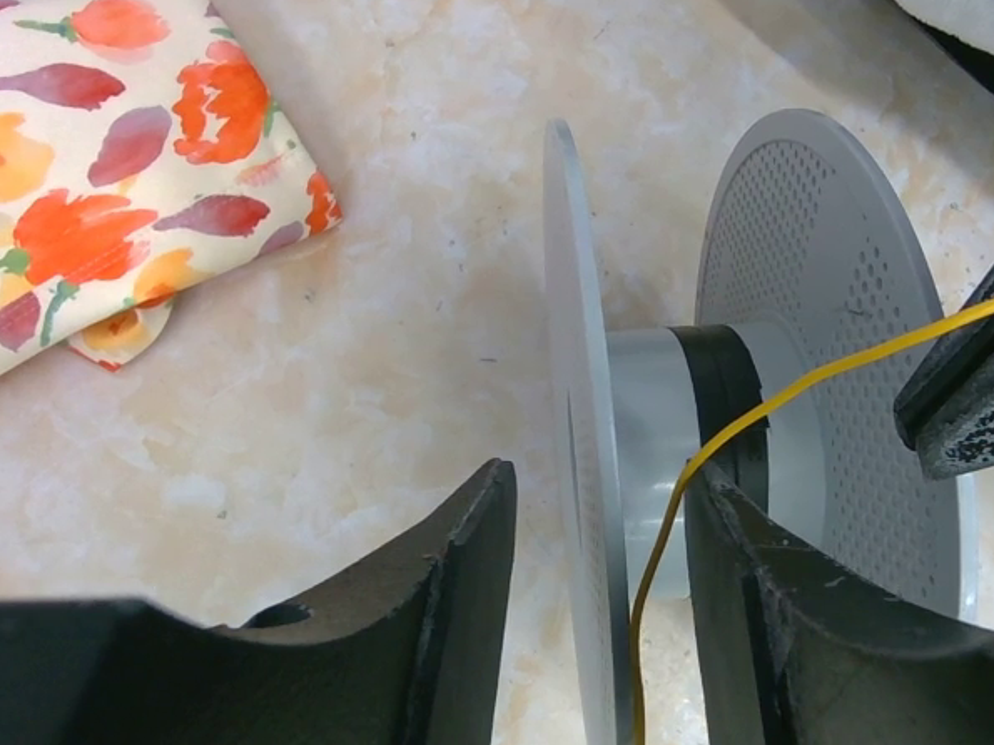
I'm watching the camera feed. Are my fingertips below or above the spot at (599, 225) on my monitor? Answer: below
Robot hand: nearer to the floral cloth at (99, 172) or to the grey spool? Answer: the grey spool
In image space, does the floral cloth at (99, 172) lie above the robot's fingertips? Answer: yes
